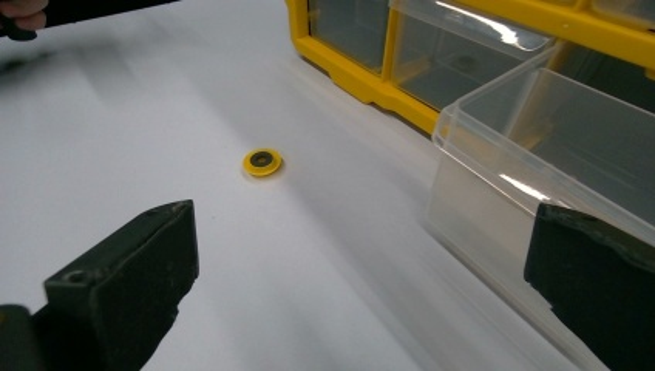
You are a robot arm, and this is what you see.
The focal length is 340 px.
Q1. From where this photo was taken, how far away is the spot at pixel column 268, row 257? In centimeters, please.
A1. Around 21.0 centimeters.

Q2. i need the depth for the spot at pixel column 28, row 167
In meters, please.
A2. Estimated at 0.268 meters.

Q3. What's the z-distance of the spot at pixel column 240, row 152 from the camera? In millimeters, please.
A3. Roughly 277 millimeters from the viewpoint.

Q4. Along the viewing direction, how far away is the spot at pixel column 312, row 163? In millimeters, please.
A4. I'd estimate 267 millimeters.

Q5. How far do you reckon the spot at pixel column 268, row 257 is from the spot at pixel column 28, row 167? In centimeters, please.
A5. Around 21.9 centimeters.

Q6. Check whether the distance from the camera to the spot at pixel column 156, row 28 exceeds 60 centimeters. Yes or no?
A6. no

